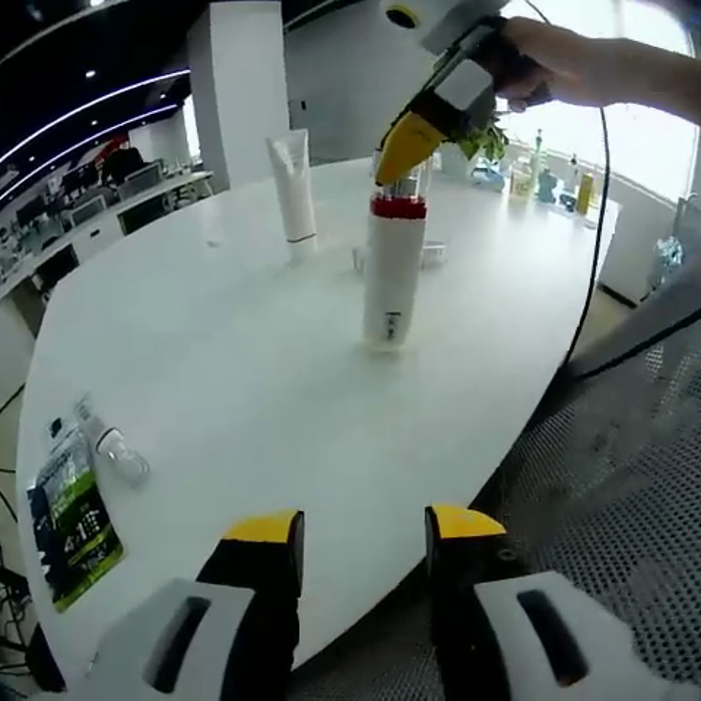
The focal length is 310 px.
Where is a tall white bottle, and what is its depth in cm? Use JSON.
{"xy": [396, 205], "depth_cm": 17.3}
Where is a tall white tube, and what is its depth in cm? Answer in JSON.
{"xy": [289, 159], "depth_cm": 31.0}
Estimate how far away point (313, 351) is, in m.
0.278
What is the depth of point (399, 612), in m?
0.132
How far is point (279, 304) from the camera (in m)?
0.337
